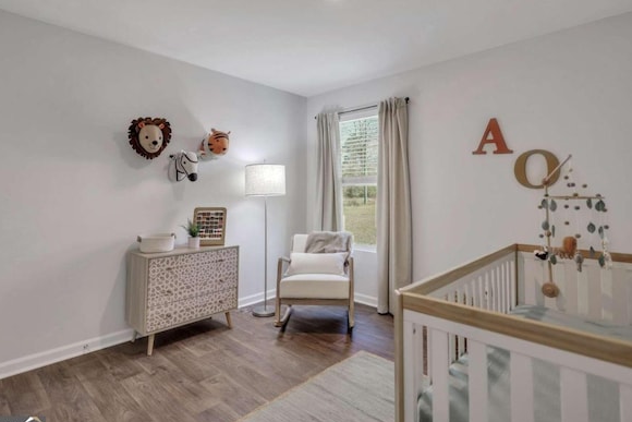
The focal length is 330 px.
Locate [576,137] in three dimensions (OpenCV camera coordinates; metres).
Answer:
(1.92, -0.54, 2.38)

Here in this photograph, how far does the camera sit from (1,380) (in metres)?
2.22

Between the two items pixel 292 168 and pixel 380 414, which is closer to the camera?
pixel 380 414

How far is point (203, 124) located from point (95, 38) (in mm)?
1013

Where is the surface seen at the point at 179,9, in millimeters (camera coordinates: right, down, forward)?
(-892, -1320, 2181)

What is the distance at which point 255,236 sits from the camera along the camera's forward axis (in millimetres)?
3682

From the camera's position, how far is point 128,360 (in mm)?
2455

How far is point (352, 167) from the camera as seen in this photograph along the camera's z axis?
12.5ft

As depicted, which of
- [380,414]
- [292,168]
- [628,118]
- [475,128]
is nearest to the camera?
[380,414]

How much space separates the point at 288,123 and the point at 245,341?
247 centimetres

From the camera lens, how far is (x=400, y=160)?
10.7 ft

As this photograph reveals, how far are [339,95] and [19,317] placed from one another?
3.43m

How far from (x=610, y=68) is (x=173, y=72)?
11.2 ft

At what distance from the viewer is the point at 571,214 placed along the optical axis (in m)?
2.41

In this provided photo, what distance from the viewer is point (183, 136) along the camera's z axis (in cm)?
309

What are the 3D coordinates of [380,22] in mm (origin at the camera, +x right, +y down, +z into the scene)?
(460, -1332, 2316)

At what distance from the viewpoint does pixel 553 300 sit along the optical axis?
7.32ft

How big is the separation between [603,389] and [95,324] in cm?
309

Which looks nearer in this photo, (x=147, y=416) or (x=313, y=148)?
(x=147, y=416)

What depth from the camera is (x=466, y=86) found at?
2.89m

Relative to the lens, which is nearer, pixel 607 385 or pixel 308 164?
pixel 607 385

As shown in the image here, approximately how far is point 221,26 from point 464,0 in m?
1.65

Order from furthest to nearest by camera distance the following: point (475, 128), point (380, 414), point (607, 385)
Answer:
point (475, 128), point (380, 414), point (607, 385)
